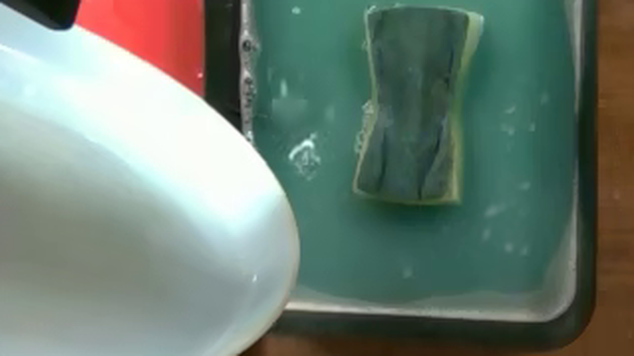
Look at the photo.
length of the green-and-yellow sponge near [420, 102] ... 8.9 centimeters
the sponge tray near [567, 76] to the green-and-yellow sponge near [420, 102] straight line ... 7.6 centimeters
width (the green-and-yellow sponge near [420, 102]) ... 4.5 centimeters
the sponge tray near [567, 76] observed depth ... 31.2 centimeters
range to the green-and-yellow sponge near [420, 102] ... 29.3 centimeters
